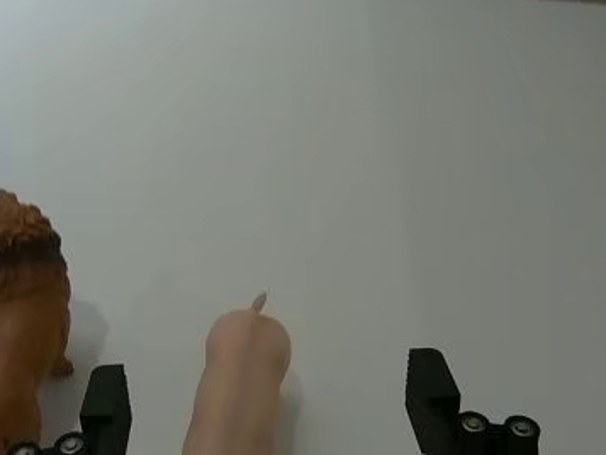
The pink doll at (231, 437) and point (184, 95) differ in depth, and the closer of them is the pink doll at (231, 437).
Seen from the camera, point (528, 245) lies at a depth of 34.0 cm.
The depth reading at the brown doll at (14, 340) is 21.2 cm.
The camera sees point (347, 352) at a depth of 28.7 cm.
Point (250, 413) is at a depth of 21.9 cm.
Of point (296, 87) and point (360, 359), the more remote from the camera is point (296, 87).
